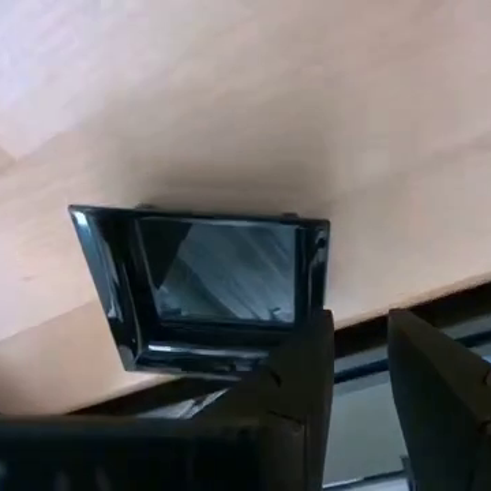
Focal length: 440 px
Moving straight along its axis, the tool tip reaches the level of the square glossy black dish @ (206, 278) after 0.024 meters.
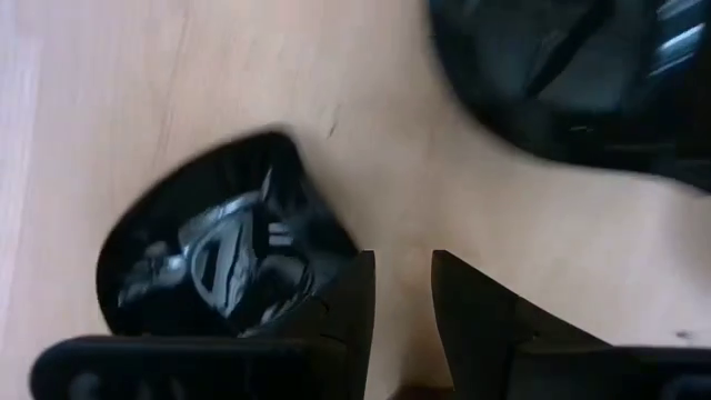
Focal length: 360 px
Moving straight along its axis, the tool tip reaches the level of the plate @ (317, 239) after 0.010 meters.
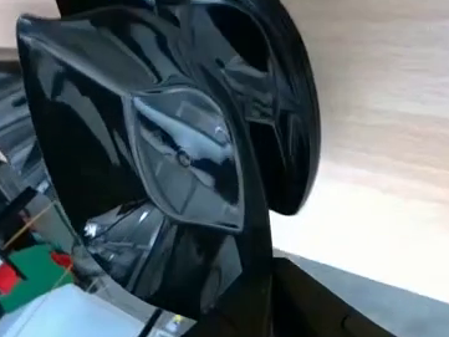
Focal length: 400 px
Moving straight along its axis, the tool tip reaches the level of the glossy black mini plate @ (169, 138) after 0.019 meters.
